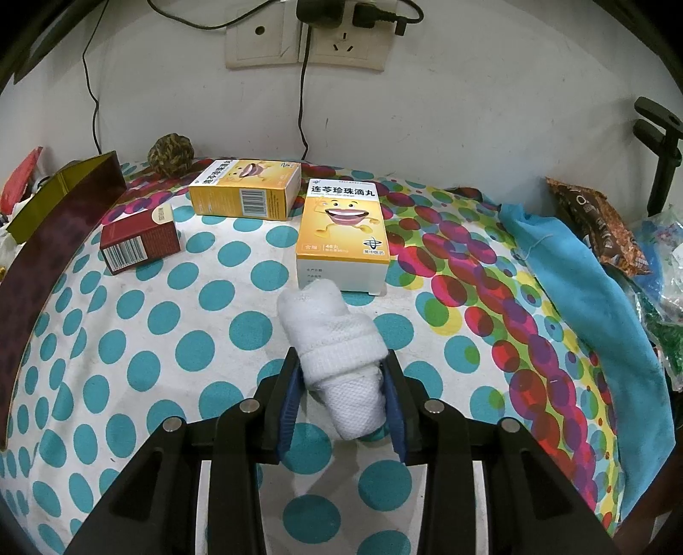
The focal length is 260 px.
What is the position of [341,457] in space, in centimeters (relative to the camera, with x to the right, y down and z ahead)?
(0.0, 7.3, 9.9)

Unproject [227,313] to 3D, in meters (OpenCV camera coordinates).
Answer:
(-0.065, 0.013, 0.140)

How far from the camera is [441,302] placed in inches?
6.28

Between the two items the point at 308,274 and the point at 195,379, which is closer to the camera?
the point at 195,379

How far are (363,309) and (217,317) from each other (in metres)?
0.085

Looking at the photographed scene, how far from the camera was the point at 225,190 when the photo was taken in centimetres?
17.6

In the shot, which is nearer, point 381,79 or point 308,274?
point 308,274

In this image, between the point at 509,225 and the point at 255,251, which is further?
the point at 509,225

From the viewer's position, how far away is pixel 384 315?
0.490 feet

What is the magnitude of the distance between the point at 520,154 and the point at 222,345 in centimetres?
32.7

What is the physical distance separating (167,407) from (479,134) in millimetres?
337

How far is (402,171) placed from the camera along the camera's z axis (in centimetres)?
26.5

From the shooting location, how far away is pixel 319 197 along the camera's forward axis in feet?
0.555

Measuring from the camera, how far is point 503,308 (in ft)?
0.532

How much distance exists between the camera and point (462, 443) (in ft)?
0.191

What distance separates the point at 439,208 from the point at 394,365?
0.188 metres

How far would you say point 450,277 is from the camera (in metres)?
0.175

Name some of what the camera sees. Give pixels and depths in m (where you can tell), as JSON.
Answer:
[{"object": "blue cloth", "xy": [576, 290]}, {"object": "upright yellow medicine box", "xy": [341, 230], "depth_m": 0.149}, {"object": "dark red carton", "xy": [139, 243], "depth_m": 0.140}, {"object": "dotted tablecloth", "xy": [170, 341], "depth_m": 0.124}]
